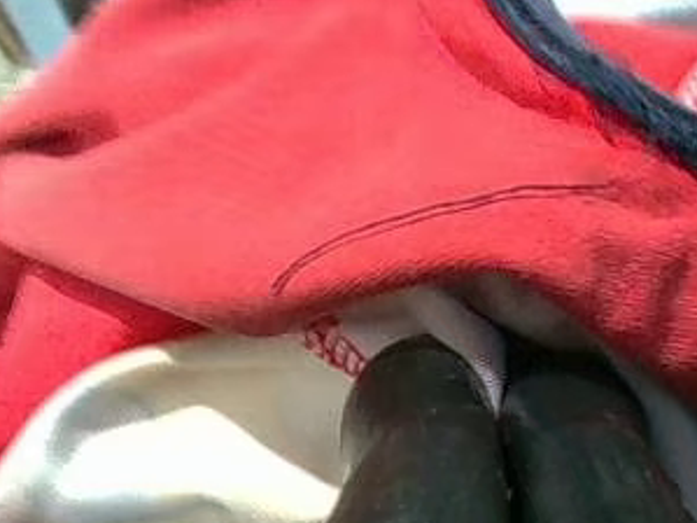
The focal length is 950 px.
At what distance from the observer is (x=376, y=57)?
0.381 feet

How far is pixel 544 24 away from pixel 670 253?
0.035 meters

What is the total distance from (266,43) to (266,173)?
28mm

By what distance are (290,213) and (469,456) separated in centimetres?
4.3

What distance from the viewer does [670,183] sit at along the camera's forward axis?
0.292 ft

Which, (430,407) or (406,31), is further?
(406,31)

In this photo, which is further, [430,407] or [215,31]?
[215,31]

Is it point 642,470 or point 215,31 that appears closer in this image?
point 642,470

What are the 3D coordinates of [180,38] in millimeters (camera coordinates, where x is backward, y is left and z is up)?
(-152, 26, 34)

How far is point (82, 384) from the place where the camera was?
0.131m

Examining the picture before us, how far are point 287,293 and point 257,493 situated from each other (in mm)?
31

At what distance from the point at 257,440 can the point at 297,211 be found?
3.2 cm

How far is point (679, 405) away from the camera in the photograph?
86 millimetres

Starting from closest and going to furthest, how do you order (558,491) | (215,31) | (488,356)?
(558,491) < (488,356) < (215,31)

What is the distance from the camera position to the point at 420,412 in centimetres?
7.9

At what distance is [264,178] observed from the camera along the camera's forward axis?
0.372ft

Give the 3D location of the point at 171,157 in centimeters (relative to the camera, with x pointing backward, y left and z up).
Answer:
(-12.9, 2.3, 1.3)

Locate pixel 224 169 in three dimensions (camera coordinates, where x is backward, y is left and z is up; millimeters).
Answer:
(-119, 15, 11)

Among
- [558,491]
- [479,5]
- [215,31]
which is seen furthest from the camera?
[215,31]

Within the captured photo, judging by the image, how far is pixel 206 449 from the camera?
0.399ft

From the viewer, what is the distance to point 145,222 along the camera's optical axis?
0.125 meters

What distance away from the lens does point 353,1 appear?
12.6cm

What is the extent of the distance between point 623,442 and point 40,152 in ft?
0.409
